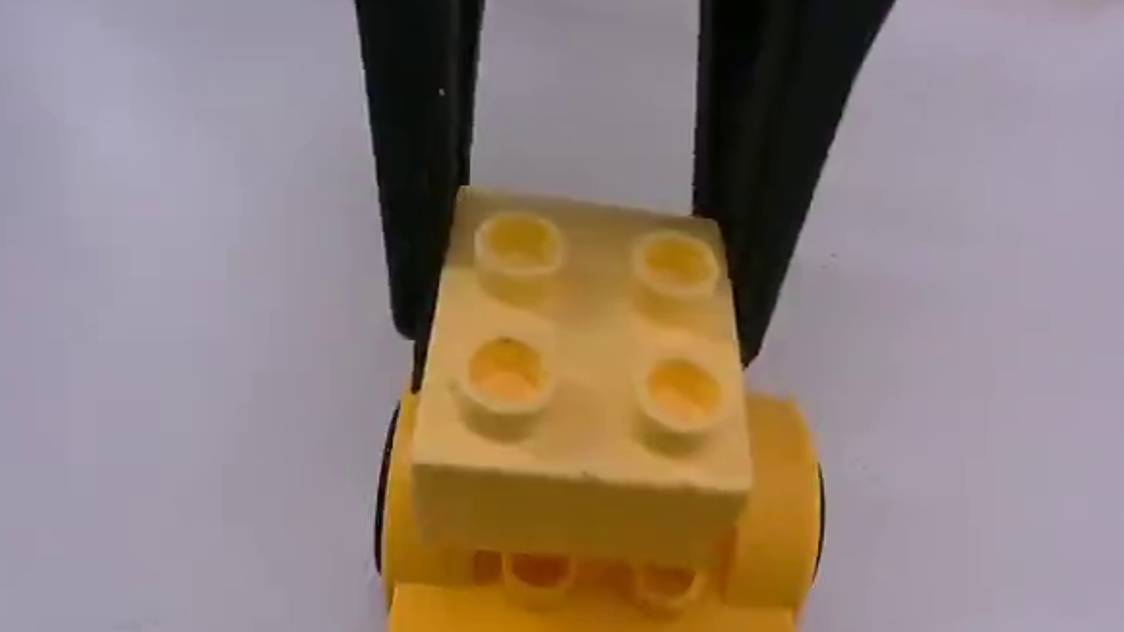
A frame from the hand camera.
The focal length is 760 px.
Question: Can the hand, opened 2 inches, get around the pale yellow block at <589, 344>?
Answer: yes

